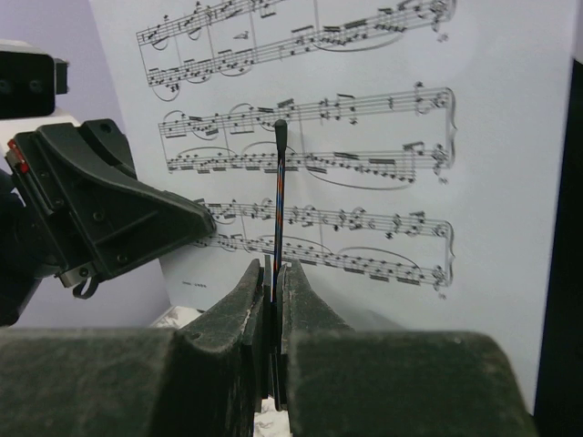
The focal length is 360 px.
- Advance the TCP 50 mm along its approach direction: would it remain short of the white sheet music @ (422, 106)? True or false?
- False
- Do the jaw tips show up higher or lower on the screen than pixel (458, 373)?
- The jaw tips are higher in the photo.
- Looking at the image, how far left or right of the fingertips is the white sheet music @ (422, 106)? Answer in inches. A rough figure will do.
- Roughly 2 in right for the white sheet music @ (422, 106).
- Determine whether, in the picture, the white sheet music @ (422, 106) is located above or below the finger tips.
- In the picture, the white sheet music @ (422, 106) is above the finger tips.
